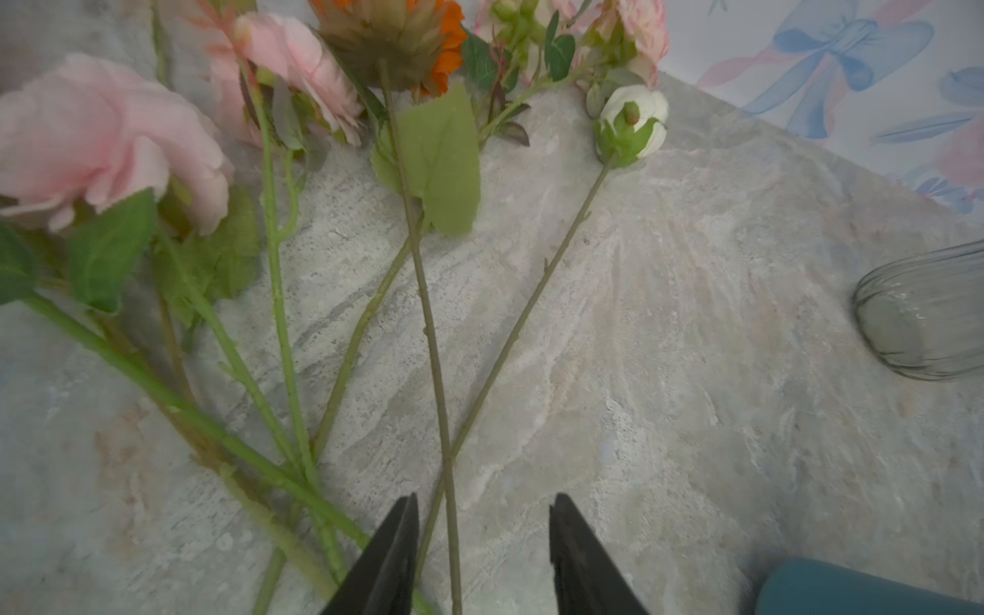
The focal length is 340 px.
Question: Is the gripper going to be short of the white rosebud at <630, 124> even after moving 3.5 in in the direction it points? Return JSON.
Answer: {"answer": true}

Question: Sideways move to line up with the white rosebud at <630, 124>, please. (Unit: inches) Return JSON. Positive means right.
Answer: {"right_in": 4.4}

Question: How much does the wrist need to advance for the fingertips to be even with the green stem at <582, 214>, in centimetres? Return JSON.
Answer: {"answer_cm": 17.6}

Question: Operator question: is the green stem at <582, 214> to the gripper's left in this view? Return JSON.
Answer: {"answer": false}

